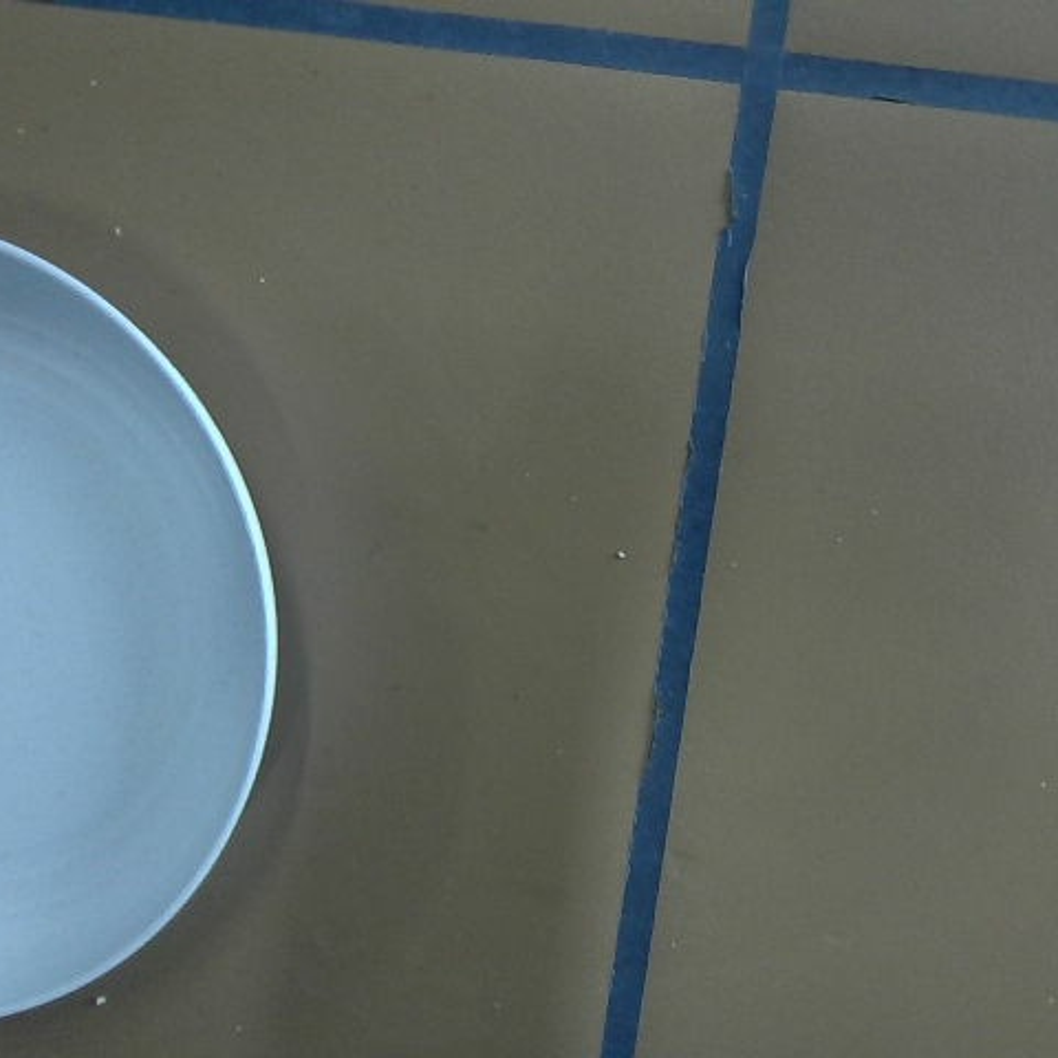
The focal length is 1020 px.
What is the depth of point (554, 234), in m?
0.290
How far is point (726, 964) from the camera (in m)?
0.301
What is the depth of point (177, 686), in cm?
29.5
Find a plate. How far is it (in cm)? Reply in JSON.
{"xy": [111, 596], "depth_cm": 29.7}
